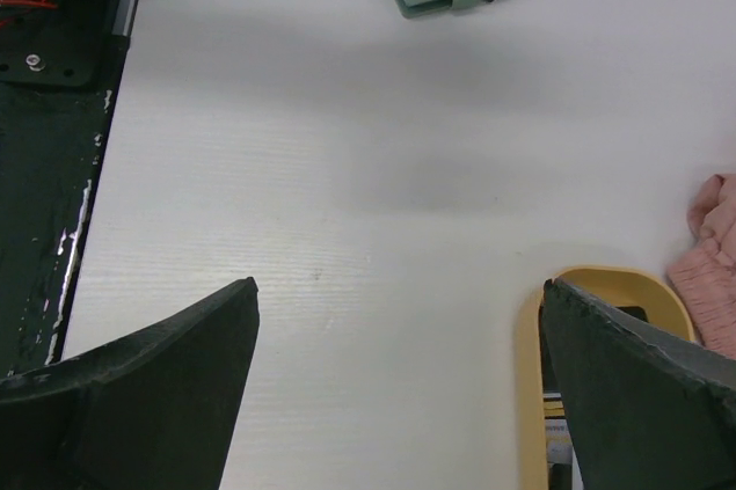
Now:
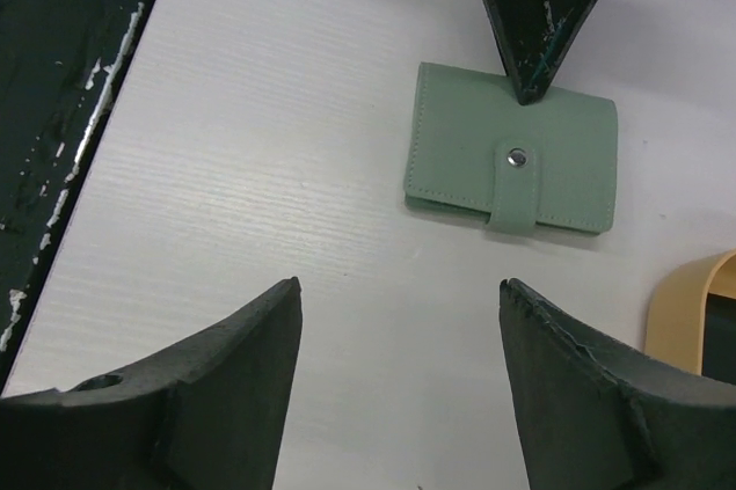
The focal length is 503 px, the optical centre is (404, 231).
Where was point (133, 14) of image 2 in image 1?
[85, 189]
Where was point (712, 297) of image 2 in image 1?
hidden
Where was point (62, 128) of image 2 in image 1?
[44, 288]
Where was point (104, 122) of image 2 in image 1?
[76, 274]
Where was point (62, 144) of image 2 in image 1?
[46, 300]
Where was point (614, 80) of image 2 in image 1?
[465, 156]
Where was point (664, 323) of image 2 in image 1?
[523, 339]
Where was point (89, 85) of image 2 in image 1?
[60, 251]
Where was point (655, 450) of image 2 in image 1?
on the gripper
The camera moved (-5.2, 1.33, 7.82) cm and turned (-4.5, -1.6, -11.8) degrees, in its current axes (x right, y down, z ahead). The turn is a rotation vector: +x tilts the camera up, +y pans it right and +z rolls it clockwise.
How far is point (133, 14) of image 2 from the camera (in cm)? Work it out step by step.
Match in image 1: (85, 189)
Lens distortion: small
Without the rotation = (85, 189) rotated by (4.5, 1.6, 11.8) degrees = (119, 87)
Parallax in y = 87 − 14 = 73 px
Pixels from centre = 87 − 231 = -144 px
Depth = (focal length × move down − pixels from centre × move ahead) / parallax = (503 × 1.33 − (-144) × 7.82) / 73 = (668.99 − (-1126.08)) / 73 = 1795.07 / 73 = 24.6 cm
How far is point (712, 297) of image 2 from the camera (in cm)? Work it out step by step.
Match in image 1: hidden, so can't triangulate
Depth by eye ≈ 25.1 cm
